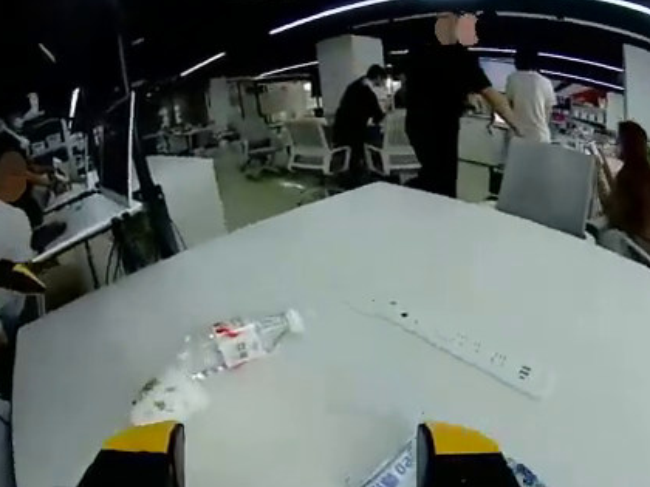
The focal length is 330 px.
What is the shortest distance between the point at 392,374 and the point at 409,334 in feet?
0.265

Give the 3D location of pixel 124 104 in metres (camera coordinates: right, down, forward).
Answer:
(-0.418, -0.316, 0.560)

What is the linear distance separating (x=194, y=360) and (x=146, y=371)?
0.097 m

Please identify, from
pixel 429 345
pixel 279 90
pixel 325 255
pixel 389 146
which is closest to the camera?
pixel 429 345

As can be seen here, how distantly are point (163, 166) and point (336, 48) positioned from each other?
4.422 m

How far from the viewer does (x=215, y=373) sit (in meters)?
0.380

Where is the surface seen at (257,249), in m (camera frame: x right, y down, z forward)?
(-0.149, 0.013, 0.713)

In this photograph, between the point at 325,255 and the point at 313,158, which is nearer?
the point at 325,255

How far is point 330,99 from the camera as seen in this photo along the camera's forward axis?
5540mm

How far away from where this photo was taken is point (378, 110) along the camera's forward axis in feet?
10.271

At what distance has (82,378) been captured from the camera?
1.162 ft

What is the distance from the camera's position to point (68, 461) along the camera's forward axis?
0.225 m

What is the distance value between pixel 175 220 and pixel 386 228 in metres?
1.623

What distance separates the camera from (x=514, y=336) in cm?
40.7

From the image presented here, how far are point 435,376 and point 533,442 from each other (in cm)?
15.3

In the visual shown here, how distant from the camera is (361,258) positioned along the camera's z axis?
2.113 feet

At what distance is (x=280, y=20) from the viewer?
4.471 meters

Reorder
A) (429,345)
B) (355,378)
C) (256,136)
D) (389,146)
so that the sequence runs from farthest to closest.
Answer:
(256,136) → (389,146) → (429,345) → (355,378)

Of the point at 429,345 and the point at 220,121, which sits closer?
the point at 429,345

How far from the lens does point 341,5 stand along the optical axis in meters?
3.834

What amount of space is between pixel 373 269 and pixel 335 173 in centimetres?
266.6

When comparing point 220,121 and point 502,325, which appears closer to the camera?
point 502,325

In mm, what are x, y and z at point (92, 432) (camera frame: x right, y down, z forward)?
(-284, 227, 273)
